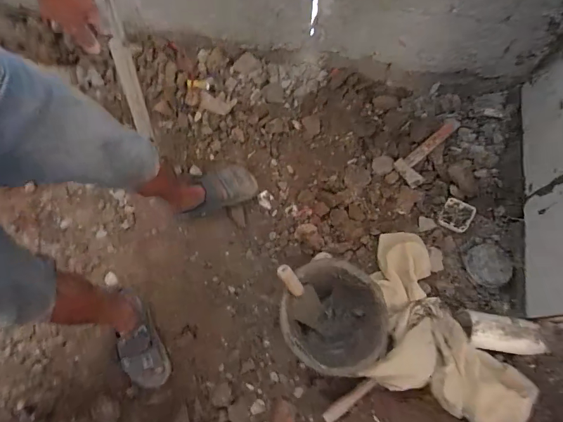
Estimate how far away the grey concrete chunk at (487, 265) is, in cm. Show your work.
Endpoints: (463, 263), (513, 263)
True span ~ 14.3 cm
Span in pixels = 513 - 463 = 50 px
Focal length ~ 360 px
Distance = focal length * true span / span in pixels = 360 * 14.3 / 50 = 103.0 cm
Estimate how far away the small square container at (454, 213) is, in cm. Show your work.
Endpoints: (438, 211), (469, 226)
True span ~ 10.4 cm
Span in pixels = sqrt((469 - 438)**2 + (226 - 211)**2) = 34 px
Distance = focal length * true span / span in pixels = 360 * 10.4 / 34 = 110.1 cm
